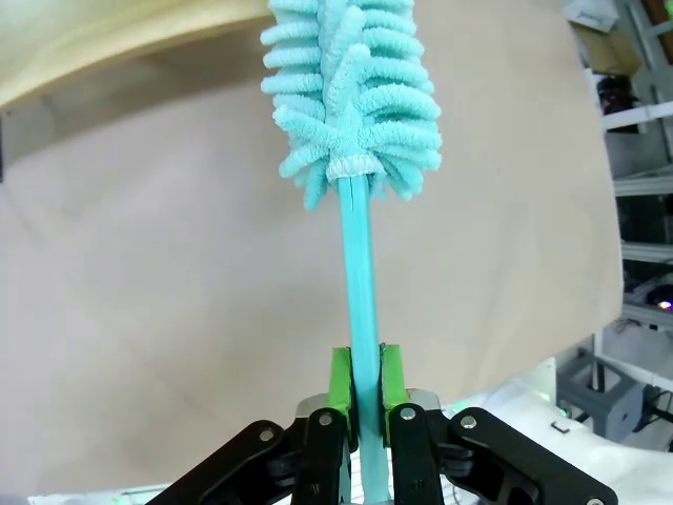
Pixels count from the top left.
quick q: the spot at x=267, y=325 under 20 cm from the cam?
no
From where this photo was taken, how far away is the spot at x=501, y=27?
41.6 cm
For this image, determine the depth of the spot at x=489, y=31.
41.3 cm
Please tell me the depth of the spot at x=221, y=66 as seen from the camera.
35.0 cm
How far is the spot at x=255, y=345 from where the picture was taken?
38.3 cm
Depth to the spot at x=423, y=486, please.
7.6 cm
